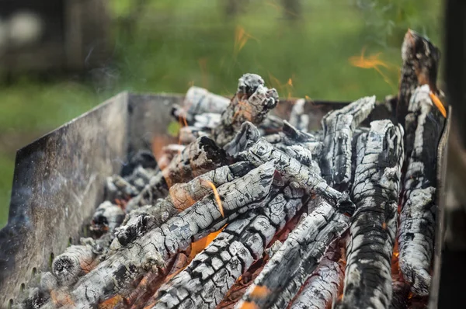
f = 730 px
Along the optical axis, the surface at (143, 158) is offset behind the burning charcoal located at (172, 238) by 31.1 cm.
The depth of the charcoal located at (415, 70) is 86.4 cm.
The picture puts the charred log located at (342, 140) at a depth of 78.5 cm.
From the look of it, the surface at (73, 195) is 84.8 cm from the camera.
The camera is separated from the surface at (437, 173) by 75.5 cm.
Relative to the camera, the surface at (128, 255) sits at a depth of 71.0 cm.
